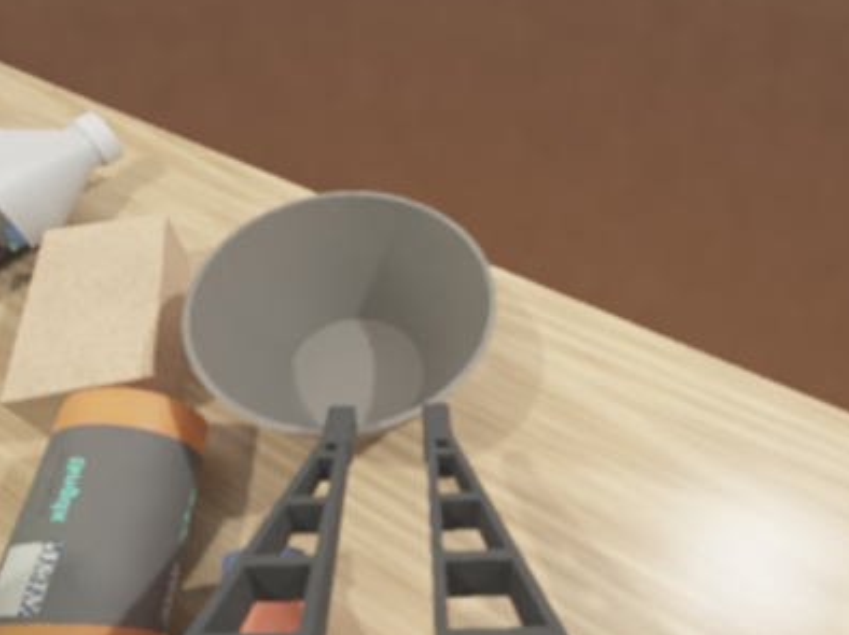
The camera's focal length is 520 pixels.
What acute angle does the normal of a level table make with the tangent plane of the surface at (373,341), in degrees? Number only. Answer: 90
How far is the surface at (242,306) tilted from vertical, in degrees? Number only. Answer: 23
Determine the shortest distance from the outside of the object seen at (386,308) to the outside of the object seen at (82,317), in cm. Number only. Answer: 3.1
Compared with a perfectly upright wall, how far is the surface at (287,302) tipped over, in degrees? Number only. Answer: 24
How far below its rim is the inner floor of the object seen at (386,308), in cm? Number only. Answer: 6.3
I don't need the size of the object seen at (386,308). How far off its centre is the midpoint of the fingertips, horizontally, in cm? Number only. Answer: 6.5
